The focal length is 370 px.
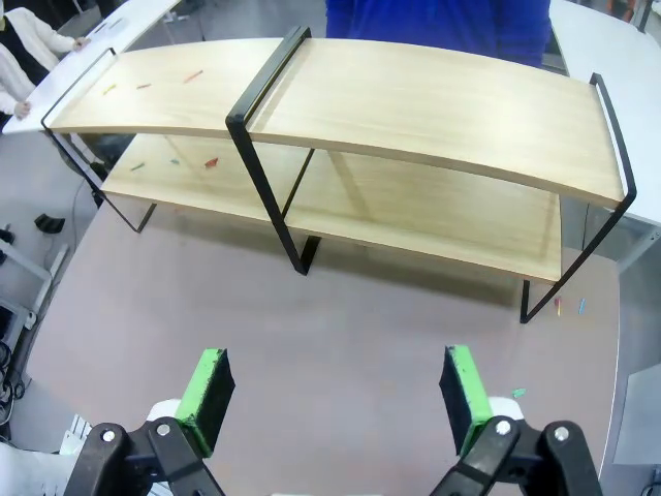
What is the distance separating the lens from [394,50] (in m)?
0.416

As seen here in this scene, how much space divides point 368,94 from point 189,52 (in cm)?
31.6

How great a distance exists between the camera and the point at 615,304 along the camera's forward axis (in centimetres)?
54.6

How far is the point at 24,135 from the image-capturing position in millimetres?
2765

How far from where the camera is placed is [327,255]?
26.77 inches

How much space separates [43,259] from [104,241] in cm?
175.4

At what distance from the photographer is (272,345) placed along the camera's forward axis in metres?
0.616

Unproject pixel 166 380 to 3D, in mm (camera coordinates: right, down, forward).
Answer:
(-298, 228, 606)

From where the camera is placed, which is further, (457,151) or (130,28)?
(130,28)

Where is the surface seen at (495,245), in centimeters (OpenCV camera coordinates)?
(22.0, -1.3, 46.8)

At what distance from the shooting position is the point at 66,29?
120.25 inches

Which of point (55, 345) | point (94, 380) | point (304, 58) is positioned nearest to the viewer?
point (304, 58)

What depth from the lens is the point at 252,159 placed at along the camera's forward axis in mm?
405

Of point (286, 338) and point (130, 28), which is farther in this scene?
point (130, 28)

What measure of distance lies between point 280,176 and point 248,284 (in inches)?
8.49

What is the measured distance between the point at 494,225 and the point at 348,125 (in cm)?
25.8

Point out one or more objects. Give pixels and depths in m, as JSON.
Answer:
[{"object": "shelves", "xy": [434, 102], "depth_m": 0.362}]

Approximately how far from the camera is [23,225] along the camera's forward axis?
6.934ft
